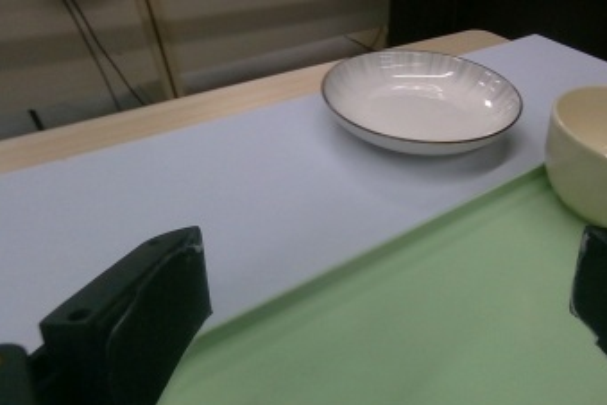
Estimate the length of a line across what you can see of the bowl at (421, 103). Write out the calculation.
Actual size ≈ 17.2 cm
Edge pixels: (323, 94), (519, 112)
Size in the image = √((519 − 323)² + (112 − 94)²) = 197 px
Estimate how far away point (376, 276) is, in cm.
23.3
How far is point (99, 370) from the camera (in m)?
0.06
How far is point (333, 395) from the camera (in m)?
0.18
